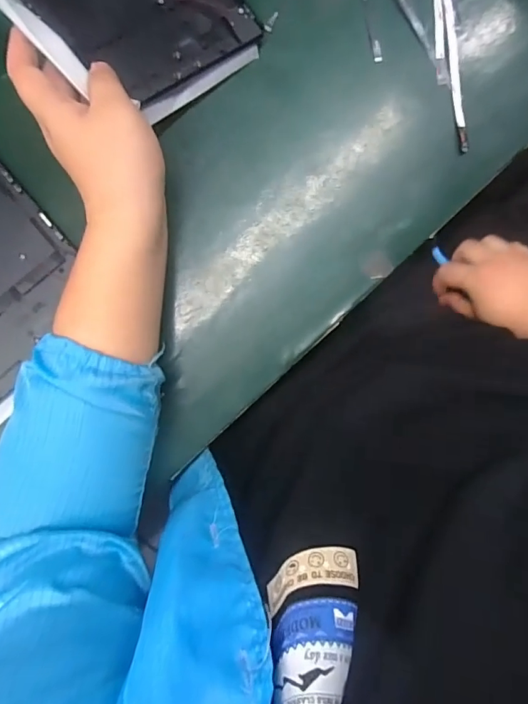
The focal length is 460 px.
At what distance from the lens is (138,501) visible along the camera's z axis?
1.233 ft

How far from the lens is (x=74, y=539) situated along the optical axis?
322 mm

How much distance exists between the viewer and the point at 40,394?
33.3cm

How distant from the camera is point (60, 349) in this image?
33.8 centimetres

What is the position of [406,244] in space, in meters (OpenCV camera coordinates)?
(0.128, -0.097, 0.406)

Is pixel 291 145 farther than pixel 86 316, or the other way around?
pixel 291 145

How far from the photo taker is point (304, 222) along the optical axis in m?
0.412

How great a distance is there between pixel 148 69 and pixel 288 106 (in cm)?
12.2

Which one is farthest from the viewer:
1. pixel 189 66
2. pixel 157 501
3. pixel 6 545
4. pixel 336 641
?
pixel 157 501

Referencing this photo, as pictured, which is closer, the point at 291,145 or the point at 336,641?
the point at 336,641

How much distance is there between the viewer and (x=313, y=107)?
40.5 centimetres

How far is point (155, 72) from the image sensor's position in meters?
0.363

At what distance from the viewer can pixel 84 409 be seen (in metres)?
0.333

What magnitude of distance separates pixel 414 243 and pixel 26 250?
0.340 metres

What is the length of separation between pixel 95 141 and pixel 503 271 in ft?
1.317

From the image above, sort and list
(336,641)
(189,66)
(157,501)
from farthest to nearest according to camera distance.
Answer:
1. (157,501)
2. (189,66)
3. (336,641)

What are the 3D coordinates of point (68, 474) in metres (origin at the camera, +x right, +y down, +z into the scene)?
(-0.139, 0.086, 0.335)

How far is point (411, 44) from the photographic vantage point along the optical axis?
39.8 centimetres

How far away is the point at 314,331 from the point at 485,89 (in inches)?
10.52

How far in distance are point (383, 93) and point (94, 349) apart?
1.101ft

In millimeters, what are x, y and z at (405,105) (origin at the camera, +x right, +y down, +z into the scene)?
(129, -225, 406)

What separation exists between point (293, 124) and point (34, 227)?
0.244m

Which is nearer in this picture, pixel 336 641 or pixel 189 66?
pixel 336 641
